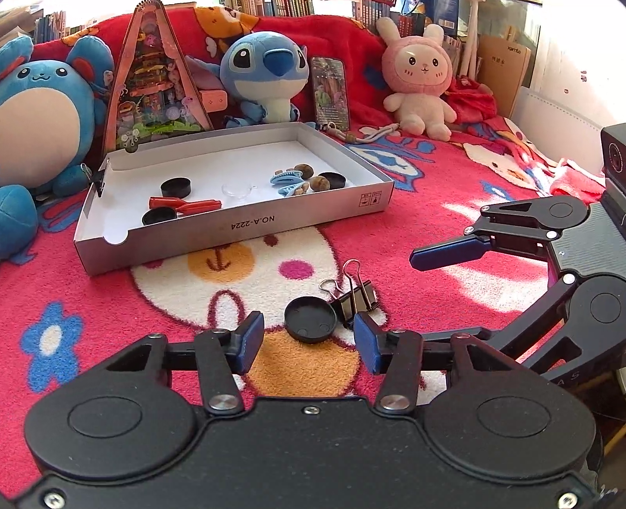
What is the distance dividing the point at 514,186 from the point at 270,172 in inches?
17.11

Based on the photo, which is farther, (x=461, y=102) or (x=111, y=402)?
(x=461, y=102)

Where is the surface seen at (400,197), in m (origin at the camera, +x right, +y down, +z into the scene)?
(0.108, -0.059, 0.337)

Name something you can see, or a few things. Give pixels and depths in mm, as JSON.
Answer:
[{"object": "black round cap", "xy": [310, 319], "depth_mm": 181}, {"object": "black binder clip", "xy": [354, 301], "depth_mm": 190}, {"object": "triangular diorama", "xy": [153, 78], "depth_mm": 311}, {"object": "phone", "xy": [331, 91], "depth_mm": 526}, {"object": "shallow white box", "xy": [234, 231], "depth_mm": 231}]

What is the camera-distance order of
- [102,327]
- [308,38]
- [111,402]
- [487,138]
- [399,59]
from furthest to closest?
[487,138], [399,59], [308,38], [102,327], [111,402]

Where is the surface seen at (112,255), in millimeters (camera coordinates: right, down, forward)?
(-152, 7, 186)

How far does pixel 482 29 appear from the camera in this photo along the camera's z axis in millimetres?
593

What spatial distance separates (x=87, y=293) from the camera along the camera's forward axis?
0.573 ft

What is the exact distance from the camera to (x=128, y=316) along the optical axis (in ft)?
0.55

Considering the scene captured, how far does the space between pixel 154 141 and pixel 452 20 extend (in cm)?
82.8

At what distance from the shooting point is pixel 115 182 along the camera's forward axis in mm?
307

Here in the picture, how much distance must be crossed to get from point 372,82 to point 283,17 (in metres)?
0.26

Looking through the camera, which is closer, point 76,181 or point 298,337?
point 298,337

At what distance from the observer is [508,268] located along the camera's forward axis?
0.25 metres

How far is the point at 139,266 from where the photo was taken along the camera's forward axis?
8.08 inches

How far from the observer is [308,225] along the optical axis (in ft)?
0.88

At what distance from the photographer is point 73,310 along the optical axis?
0.524 feet

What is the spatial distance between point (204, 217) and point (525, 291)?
29.6cm
